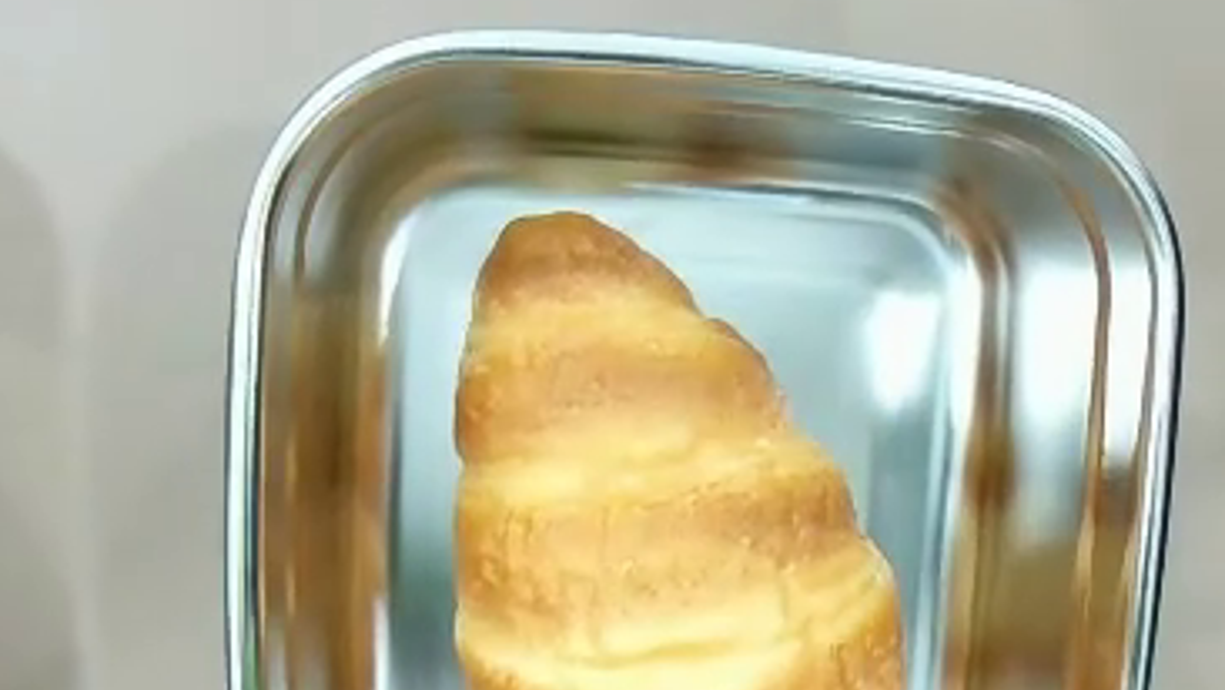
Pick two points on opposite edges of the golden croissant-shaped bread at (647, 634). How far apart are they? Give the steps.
Physical size ~ 6.5 cm
Opposite edges: (456, 634), (898, 634)
Apparent size = 898 - 456 = 442 px
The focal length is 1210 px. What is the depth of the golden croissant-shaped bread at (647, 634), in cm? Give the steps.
Distance from the camera = focal length * physical size / apparent size = 1210 * 6.5 / 442 = 17.8 cm
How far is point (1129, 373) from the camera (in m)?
0.17
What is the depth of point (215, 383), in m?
0.19
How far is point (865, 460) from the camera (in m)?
0.21
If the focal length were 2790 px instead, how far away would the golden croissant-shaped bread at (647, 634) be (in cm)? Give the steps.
Distance from the camera = focal length * physical size / apparent size = 2790 * 6.5 / 442 = 41.0 cm
